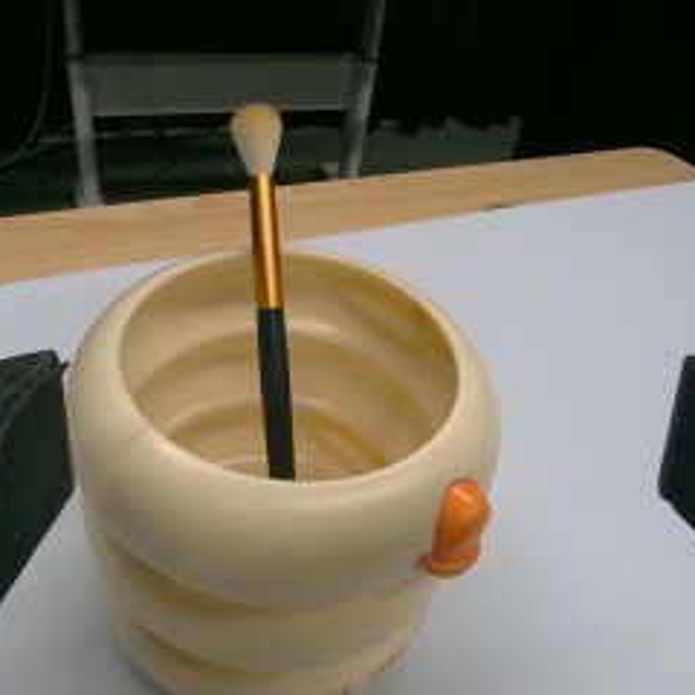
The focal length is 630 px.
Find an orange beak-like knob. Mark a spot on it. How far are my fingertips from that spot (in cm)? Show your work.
Where the fingertips would meet: at (358, 389), depth ≈ 11.4 cm
Orange beak-like knob: at (464, 516), depth ≈ 12.5 cm
Ahead = object depth - fingertip depth = 12.5 - 11.4 = 1.1 cm
Right of the fingertips ≈ 2.2 cm
Down from the fingertips ≈ 2.6 cm
Total distance = √(ahead² + right² + down²) = √(1.1² + 2.2² + 2.6²) = 3.6 cm
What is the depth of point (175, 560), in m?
0.13
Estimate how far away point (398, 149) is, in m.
2.27
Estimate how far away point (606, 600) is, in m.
0.22
